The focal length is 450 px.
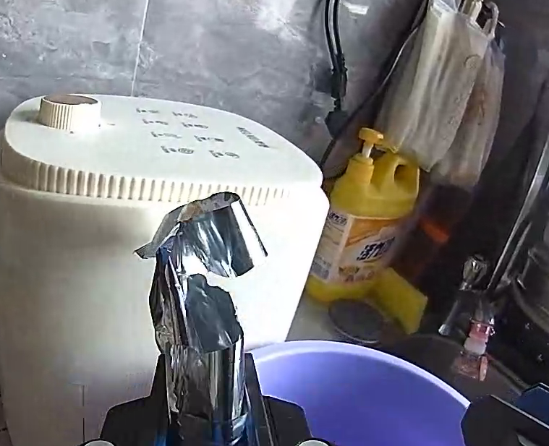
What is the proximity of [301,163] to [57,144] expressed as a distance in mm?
142

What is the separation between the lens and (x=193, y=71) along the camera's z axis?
41.3 cm

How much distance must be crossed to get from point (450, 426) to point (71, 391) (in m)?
0.228

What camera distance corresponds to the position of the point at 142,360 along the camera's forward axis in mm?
216

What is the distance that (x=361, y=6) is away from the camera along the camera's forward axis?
49.9cm

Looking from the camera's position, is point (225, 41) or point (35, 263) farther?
point (225, 41)

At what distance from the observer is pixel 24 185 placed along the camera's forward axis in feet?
0.578

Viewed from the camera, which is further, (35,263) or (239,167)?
(239,167)

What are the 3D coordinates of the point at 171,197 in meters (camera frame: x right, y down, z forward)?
(-0.044, -0.011, 0.189)

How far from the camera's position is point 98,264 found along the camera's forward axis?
7.35 inches

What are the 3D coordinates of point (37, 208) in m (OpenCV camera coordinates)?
(-0.102, -0.008, 0.174)

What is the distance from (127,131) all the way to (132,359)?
129 mm

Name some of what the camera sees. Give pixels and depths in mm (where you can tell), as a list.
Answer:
- white appliance (129, 242)
- crumpled silver foil wrapper (202, 342): 87 mm

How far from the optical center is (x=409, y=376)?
0.258 m

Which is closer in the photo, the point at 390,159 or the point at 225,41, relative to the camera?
the point at 225,41

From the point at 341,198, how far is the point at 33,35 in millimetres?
395

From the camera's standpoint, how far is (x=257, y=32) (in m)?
0.435

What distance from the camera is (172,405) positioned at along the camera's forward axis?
88 millimetres
